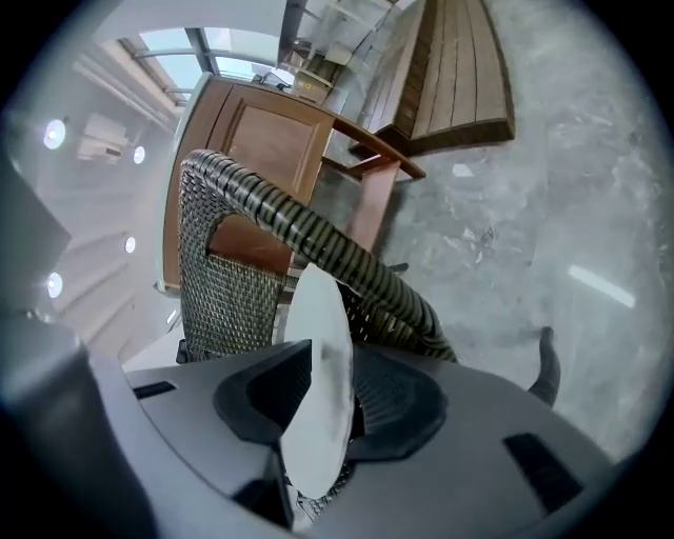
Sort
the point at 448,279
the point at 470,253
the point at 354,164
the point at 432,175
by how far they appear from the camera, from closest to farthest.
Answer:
the point at 470,253 → the point at 448,279 → the point at 432,175 → the point at 354,164

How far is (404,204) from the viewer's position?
23.73 inches

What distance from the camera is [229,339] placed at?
0.330 m

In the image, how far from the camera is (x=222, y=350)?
328mm

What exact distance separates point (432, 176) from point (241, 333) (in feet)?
2.574

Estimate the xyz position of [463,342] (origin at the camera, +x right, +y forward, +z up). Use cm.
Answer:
(34.2, 33.1, -20.7)

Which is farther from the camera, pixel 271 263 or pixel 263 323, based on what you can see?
pixel 271 263

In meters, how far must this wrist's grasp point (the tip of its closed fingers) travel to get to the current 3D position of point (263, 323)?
0.301

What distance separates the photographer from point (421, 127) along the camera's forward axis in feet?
1.397

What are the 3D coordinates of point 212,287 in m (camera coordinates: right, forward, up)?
(-0.280, 0.304, -0.051)

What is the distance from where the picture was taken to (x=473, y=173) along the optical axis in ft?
1.163

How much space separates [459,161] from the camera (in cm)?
39.2

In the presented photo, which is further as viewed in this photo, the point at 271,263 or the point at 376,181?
the point at 376,181

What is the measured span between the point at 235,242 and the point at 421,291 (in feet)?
1.914

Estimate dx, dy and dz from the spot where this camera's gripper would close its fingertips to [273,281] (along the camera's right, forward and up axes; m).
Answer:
(-0.122, 0.204, 0.020)

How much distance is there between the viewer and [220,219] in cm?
19.9

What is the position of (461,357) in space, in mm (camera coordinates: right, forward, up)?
(338, 324, -247)

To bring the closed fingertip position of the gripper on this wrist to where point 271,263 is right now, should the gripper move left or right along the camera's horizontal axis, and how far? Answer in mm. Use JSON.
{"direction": "left", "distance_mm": 171}

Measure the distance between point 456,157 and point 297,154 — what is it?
520 millimetres

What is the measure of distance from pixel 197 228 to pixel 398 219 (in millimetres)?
661

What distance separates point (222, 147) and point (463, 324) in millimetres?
756

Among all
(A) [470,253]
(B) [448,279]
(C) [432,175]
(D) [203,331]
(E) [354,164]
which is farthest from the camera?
(E) [354,164]

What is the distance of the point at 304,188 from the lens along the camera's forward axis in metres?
0.385

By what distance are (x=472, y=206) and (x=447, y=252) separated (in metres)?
0.157

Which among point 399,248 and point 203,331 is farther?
point 399,248

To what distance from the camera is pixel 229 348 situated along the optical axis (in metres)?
0.331

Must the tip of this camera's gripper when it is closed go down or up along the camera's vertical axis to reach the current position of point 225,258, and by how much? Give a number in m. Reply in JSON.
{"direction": "up", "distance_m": 0.068}
